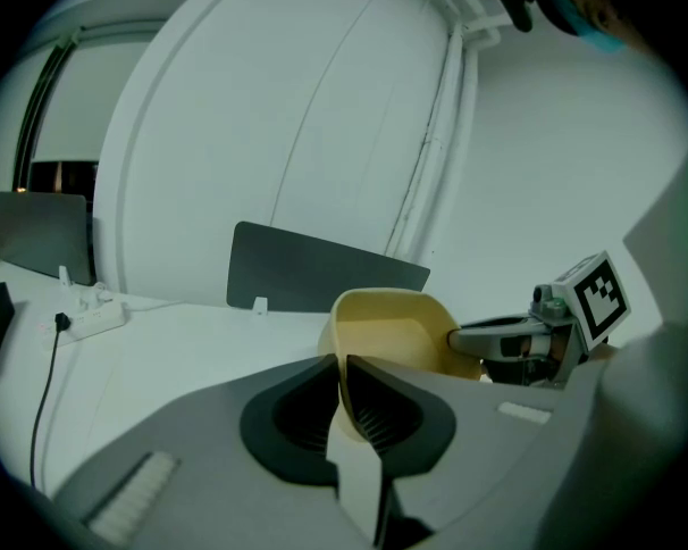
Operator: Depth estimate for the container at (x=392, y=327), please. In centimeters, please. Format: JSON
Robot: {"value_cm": 19.2}
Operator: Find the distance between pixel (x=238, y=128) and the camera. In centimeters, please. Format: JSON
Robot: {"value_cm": 33.2}
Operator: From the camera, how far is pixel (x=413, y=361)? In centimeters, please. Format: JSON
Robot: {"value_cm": 17.3}
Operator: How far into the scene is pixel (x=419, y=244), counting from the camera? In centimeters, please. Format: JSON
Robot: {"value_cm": 83.6}
